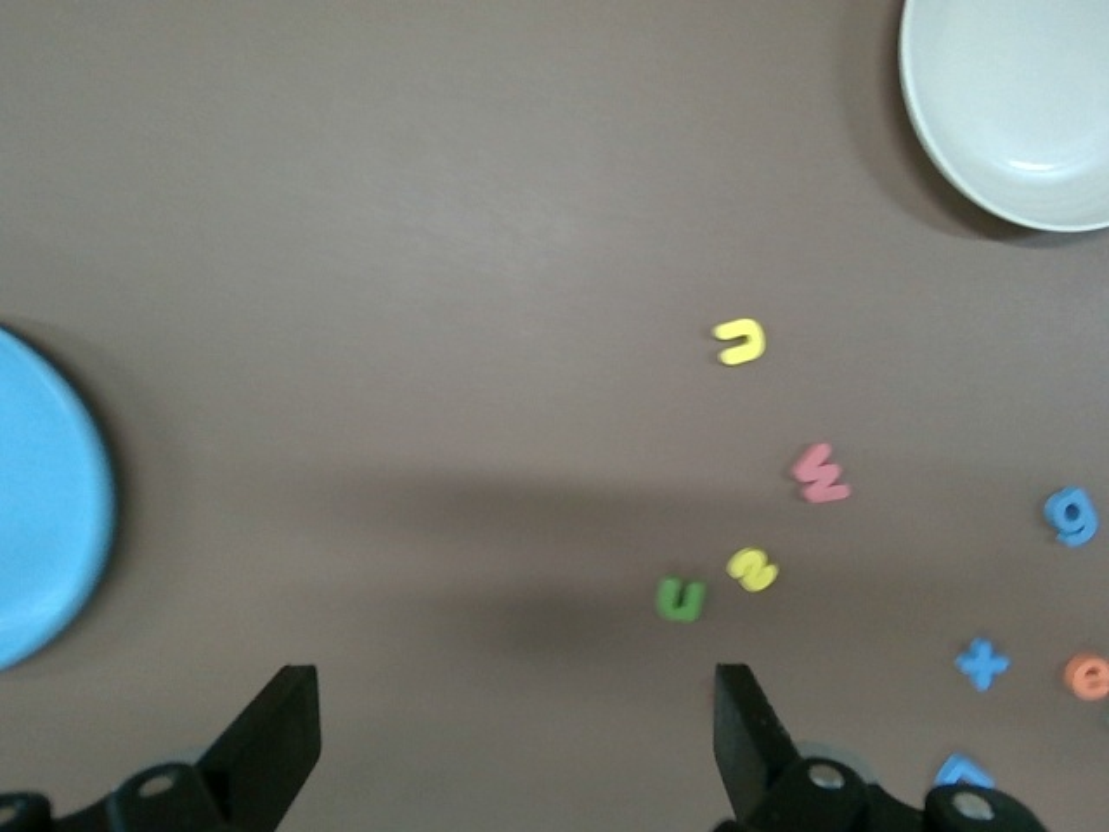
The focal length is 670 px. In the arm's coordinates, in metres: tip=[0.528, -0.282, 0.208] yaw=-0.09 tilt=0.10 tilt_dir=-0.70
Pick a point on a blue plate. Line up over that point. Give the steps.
Blue plate: at (56, 472)
Where the gripper would land: (509, 478)
Error right in the picture ~ -0.237 m
Error up in the picture ~ 0.013 m
Picture right, in the arm's axes = (cos(yaw), sin(yaw)) = (cos(-0.09), sin(-0.09)) = (0.996, -0.090)
Picture up, in the arm's axes = (-sin(yaw), cos(yaw)) = (0.090, 0.996)
Move = error right * picture right + error up * picture up = -0.237 * (0.996, -0.090) + 0.013 * (0.090, 0.996) = (-0.235, 0.034) m
Target = tip + move = (0.528, -0.282) + (-0.235, 0.034) = (0.293, -0.248) m
Length of the move = sqrt((-0.235)**2 + 0.034**2) = 0.237 m
Lined up before the move (within 0.02 m)? 0.237 >= 0.02, so no
